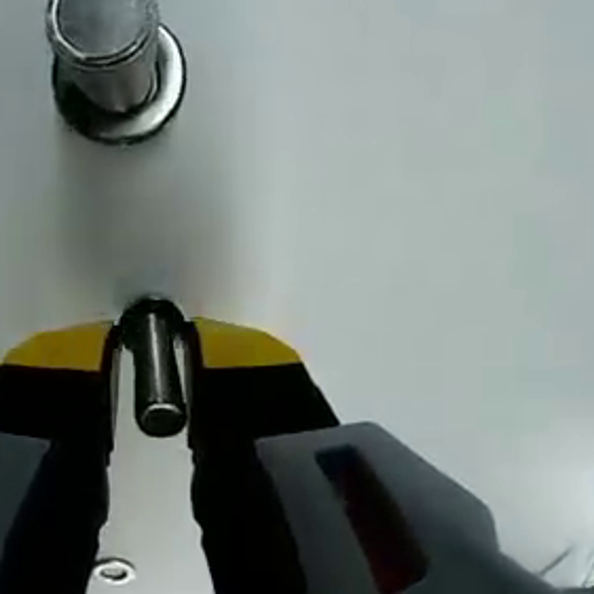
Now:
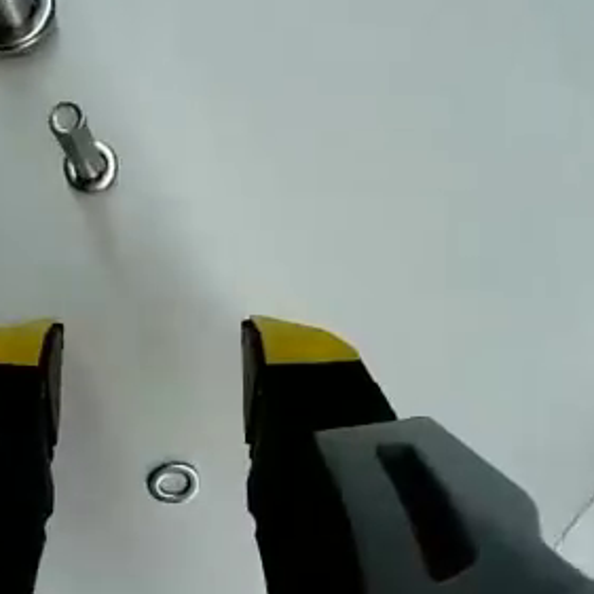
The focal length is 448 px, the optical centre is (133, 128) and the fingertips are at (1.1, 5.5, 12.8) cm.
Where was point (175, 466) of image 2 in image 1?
[113, 561]
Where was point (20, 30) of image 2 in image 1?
[121, 116]
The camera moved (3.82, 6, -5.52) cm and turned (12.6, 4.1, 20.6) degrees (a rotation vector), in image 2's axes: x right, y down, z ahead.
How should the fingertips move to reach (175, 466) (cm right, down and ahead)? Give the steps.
Same point in image 1: (113, 561)
Lens distortion: too large to triangulate
Depth ≈ 13.3 cm
Right of the camera ≈ 1.6 cm
Down from the camera ≈ 12.8 cm
Offset = (right, down, depth) - fingertips = (1.6, 12.8, 13.3) - (1.1, 5.5, 12.8) = (0.5, 7.3, 0.5) cm
If I closed now, would that point be between the fingertips? no
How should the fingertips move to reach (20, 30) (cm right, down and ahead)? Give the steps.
Same point in image 1: (121, 116)
Lens distortion: small
Corrected for the turn = (121, 116) rotated by (-12.6, -4.1, -20.6) degrees = (103, 225)
Shift in y = 225 - 30 = 195 px
Pixels from centre = 225 - 128 = 97 px
Depth = (focal length × move down - pixels from centre × move ahead) / shift = (448 × 6 - 97 × (-5.52)) / 195 = (2688 - (-535.44)) / 195 = 3223.44 / 195 = 16.5 cm
Right of the camera ≈ -4.4 cm
Down from the camera ≈ -3.8 cm
Offset = (right, down, depth) - fingertips = (-4.4, -3.8, 16.5) - (1.1, 5.5, 12.8) = (-5.5, -9.3, 3.7) cm
If I closed now, would that point be between the fingertips? no
